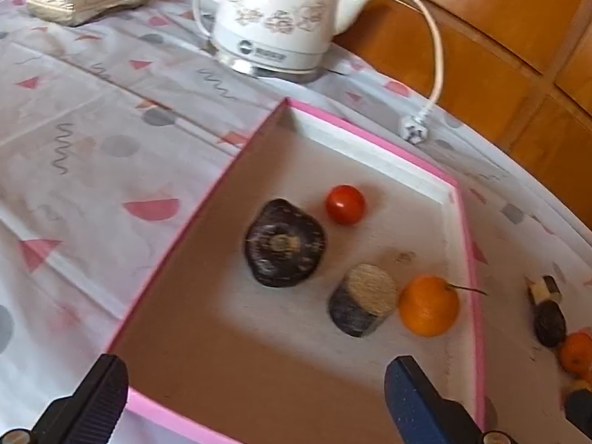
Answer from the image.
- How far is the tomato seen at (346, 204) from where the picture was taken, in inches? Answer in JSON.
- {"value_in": 10.7}
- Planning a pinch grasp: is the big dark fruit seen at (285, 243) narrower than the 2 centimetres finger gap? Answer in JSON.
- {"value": false}
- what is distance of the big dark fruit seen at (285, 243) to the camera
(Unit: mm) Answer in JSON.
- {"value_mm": 219}
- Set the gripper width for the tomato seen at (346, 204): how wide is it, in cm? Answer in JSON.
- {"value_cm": 3.1}
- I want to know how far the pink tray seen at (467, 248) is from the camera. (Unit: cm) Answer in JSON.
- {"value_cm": 27.3}
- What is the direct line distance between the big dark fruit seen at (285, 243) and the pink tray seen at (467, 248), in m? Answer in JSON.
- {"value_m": 0.157}
